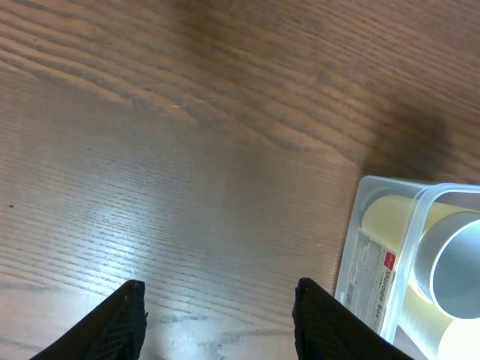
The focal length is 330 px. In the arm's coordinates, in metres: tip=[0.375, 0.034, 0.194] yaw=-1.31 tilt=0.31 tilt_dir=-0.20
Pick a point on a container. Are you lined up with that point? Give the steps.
Container: pixel (415, 203)
Spot straight below the gripper: (179, 178)
Error right in the image ≈ 0.159 m
Error up in the image ≈ -0.004 m
Image right, in the arm's axes = (cos(yaw), sin(yaw)) = (cos(-1.31), sin(-1.31)) = (0.258, -0.966)
Image up, in the arm's axes = (-sin(yaw), cos(yaw)) = (0.966, 0.258)
Move = error right × image right + error up × image up = 0.159 × (0.258, -0.966) + (-0.004) × (0.966, 0.258) = (0.037, -0.155) m
Target = tip + move = (0.375, 0.034) + (0.037, -0.155) = (0.412, -0.121) m
Length of the move = √(0.037² + (-0.155)²) = 0.159 m
Lined up (within 0.02 m)? 0.159 ≥ 0.02, so no
